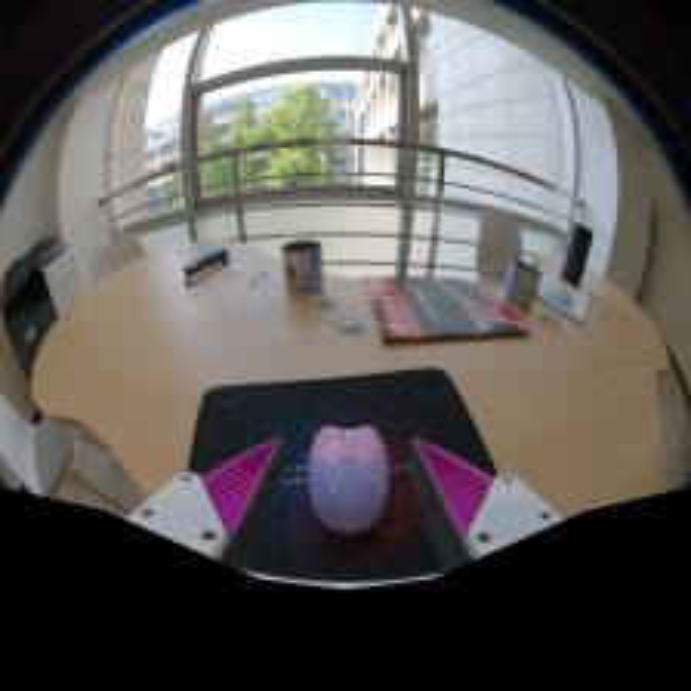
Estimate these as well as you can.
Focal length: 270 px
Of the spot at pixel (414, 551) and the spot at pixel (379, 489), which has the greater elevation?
The spot at pixel (379, 489)
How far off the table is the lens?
0.233 m
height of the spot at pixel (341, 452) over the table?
0.033 m
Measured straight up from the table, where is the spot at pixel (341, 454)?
0.034 m
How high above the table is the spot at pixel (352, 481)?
0.039 m
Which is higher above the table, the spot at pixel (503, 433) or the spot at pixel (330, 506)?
The spot at pixel (330, 506)
